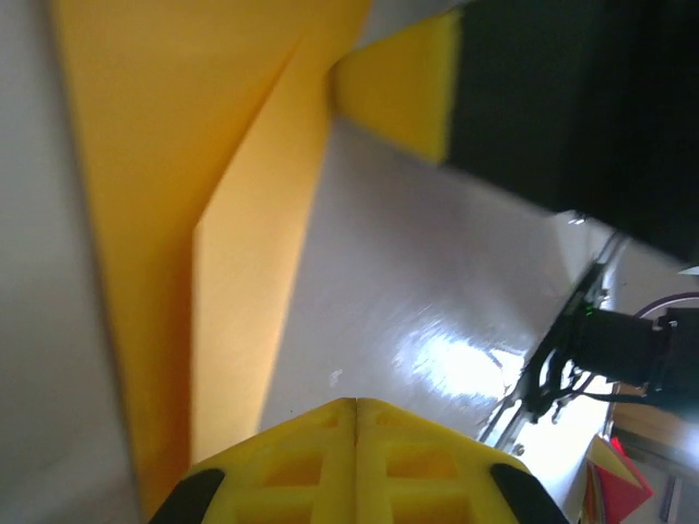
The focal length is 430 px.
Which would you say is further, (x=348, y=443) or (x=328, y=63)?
(x=328, y=63)

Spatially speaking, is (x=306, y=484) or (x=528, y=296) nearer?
(x=306, y=484)

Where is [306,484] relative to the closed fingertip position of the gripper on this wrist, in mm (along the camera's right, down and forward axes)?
(-9, 1, -24)

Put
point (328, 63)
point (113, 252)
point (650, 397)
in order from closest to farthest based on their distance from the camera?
point (113, 252), point (328, 63), point (650, 397)

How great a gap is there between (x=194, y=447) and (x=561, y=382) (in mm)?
360

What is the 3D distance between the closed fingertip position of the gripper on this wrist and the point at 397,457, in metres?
0.02

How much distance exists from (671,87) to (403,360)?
132 mm

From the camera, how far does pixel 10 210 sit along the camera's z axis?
0.244 ft

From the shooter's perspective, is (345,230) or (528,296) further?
(528,296)

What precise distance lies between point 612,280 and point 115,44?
1.953 feet

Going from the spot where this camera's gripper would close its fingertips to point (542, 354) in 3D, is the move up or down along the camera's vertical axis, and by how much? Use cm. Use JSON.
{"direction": "down", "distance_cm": 4.1}

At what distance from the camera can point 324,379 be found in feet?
0.49

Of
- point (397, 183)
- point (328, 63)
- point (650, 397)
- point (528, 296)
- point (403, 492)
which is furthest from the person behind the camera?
point (650, 397)

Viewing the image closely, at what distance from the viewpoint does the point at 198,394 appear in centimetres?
11.0

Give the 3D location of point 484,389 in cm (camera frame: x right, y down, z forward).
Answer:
(8.5, 8.1, 27.1)

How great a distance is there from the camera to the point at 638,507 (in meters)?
0.64

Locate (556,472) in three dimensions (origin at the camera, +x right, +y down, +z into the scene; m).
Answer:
(0.246, 0.251, 0.507)

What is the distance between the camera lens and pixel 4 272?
7.5 cm

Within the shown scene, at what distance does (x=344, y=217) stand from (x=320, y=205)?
0.040 feet

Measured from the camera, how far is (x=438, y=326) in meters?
0.21

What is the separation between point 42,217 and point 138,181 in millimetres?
19

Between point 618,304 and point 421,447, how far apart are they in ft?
2.39

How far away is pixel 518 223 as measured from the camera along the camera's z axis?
262 mm

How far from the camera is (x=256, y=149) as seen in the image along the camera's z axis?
11.0 centimetres

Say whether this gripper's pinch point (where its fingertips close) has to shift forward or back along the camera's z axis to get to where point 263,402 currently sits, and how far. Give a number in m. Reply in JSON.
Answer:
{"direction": "forward", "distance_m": 0.035}

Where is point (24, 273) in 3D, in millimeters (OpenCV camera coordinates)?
(-59, 2, 78)

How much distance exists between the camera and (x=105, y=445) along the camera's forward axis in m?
0.10
